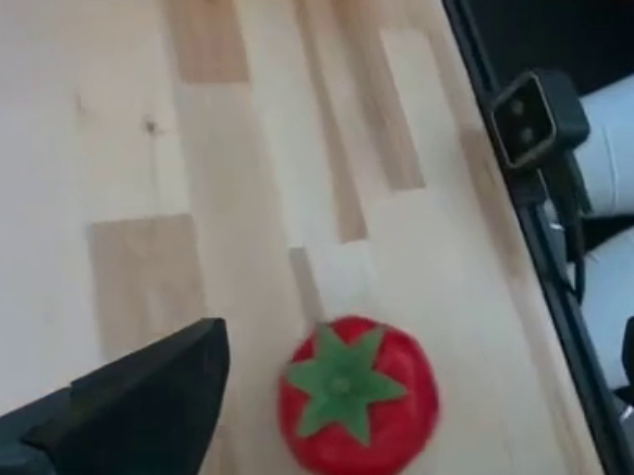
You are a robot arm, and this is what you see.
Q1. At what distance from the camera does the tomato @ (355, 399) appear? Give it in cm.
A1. 19.6

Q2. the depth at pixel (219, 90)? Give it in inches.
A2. 11.8

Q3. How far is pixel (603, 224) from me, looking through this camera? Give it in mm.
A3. 690

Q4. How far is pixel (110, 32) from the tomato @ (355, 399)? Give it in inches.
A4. 9.1

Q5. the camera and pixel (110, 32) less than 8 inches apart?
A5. No

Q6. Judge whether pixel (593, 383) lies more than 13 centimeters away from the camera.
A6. Yes

